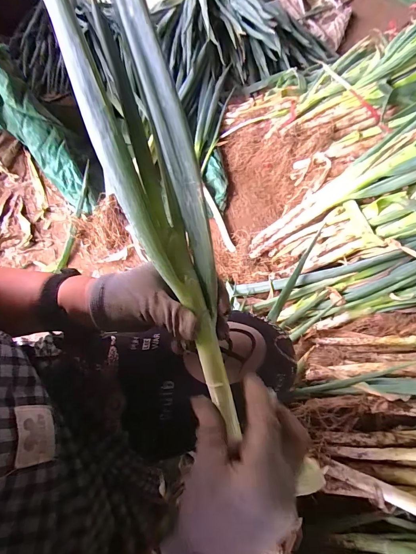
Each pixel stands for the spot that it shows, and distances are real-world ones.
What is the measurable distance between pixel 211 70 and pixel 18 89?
0.741 meters

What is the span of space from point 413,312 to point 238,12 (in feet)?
4.496

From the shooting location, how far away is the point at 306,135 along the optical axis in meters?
0.998

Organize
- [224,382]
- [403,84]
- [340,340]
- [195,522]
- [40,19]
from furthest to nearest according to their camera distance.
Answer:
[40,19] > [403,84] > [340,340] > [224,382] > [195,522]

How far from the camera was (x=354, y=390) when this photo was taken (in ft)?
1.894

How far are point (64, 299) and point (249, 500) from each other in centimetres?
24.3

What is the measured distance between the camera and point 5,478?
21.0 cm

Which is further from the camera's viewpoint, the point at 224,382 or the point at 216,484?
the point at 224,382

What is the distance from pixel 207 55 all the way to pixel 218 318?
1.370 metres

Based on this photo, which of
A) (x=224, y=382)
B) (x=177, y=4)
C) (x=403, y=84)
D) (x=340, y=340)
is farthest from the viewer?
(x=177, y=4)

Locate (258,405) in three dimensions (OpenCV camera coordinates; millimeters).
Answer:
(39, 102, 242)

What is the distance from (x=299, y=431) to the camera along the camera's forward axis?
0.245 m

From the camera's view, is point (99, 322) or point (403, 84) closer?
point (99, 322)

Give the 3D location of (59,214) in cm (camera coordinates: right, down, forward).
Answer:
(-48.8, -20.4, 100.4)

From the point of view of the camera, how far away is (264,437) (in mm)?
226

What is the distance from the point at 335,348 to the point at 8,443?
62.2 cm

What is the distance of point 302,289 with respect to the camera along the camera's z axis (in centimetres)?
78.4

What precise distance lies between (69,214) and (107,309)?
0.843 m

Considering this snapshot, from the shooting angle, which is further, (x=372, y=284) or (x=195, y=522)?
(x=372, y=284)

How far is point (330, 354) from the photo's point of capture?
2.169 feet

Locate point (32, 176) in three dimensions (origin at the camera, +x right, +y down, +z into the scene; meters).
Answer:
(-0.609, -0.347, 1.059)

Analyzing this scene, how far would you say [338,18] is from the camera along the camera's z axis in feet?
5.140

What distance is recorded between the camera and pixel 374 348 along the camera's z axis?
2.176 feet
